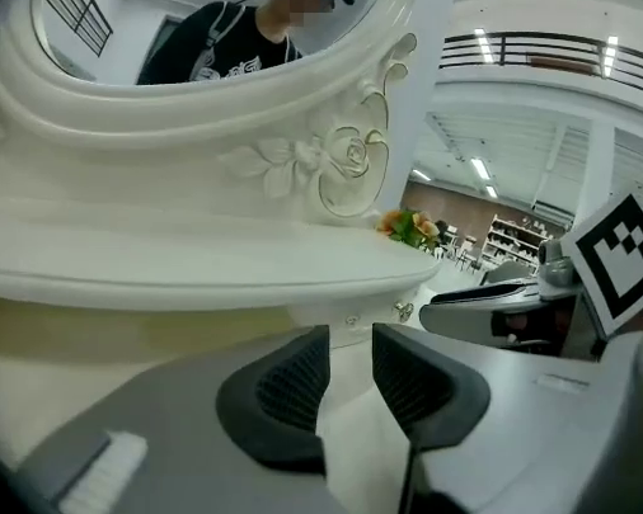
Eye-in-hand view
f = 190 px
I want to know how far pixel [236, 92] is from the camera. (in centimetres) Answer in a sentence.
Measured from the camera, pixel [236, 92] is 12.0 centimetres away.
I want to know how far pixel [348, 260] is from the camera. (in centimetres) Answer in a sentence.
Measured from the camera, pixel [348, 260] is 15.8 centimetres away.
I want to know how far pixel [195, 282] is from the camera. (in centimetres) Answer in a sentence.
Measured from the camera, pixel [195, 282] is 8.4 centimetres away.
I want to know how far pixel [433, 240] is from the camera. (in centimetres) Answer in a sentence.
Measured from the camera, pixel [433, 240] is 29.3 centimetres away.
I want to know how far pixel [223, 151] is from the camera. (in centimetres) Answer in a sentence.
Measured from the camera, pixel [223, 151] is 15.2 centimetres away.
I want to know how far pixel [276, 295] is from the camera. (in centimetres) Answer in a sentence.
Measured from the camera, pixel [276, 295] is 10.3 centimetres away.
